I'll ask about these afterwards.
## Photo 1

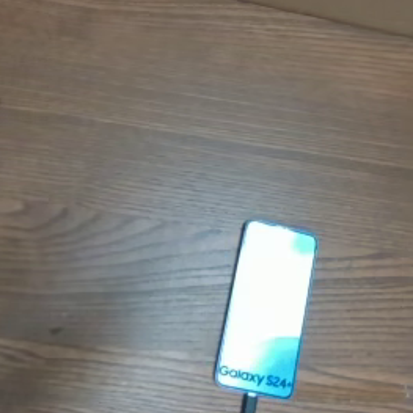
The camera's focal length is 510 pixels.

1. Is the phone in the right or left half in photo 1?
Right
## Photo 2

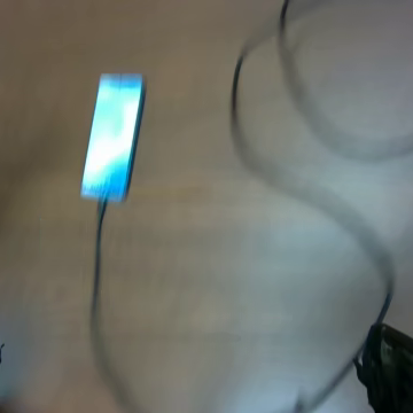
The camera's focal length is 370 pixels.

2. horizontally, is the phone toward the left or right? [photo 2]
Left
